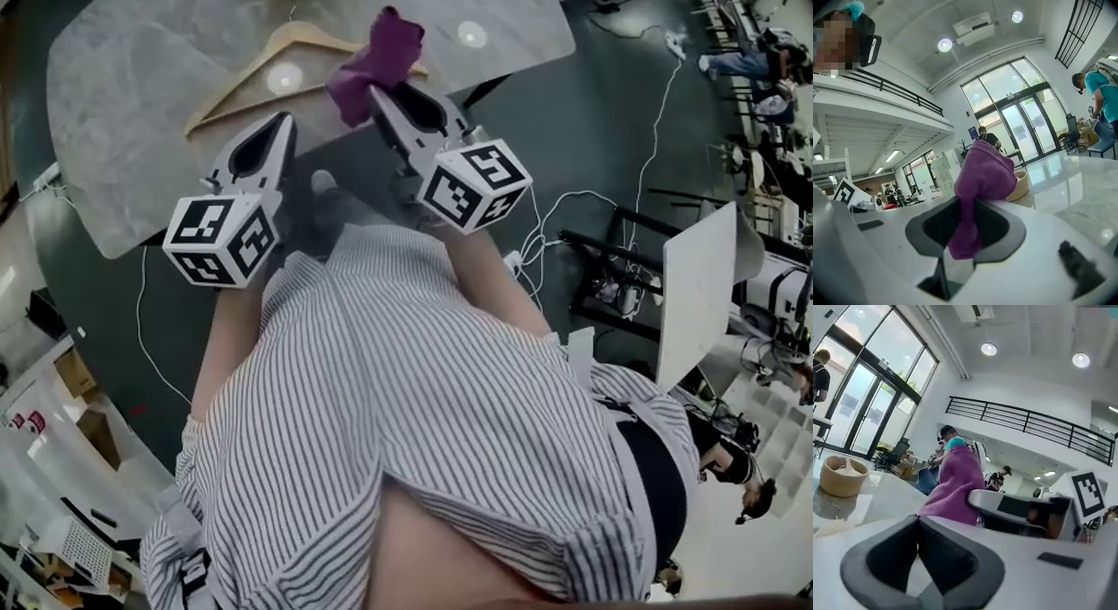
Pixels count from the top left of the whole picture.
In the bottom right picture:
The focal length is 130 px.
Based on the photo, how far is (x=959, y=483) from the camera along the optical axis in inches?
8.08

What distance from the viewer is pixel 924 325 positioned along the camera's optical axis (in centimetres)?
303.5

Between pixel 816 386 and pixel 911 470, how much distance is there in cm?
336.3

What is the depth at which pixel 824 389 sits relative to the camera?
793mm

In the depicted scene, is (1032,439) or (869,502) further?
(1032,439)

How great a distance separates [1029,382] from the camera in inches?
194.25

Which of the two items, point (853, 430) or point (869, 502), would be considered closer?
point (869, 502)

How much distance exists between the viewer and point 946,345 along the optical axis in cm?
398.0

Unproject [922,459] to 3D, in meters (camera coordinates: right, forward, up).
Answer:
(-1.594, 4.904, -0.095)

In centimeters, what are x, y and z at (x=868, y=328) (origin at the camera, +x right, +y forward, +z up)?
(-206.2, 190.9, 327.8)

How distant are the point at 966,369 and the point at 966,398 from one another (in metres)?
1.556

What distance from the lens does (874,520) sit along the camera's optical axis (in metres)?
0.337

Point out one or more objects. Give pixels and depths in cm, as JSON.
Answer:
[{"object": "purple cloth", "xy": [952, 485], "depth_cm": 20.3}, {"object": "small wooden bowl", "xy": [842, 478], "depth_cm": 29.5}]

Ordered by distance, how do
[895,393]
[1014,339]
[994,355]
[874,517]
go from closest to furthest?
[874,517], [895,393], [1014,339], [994,355]

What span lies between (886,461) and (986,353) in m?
4.800

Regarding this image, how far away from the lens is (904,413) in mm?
4083

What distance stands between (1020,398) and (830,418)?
19.534 ft

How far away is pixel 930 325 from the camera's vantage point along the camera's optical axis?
316.6 cm
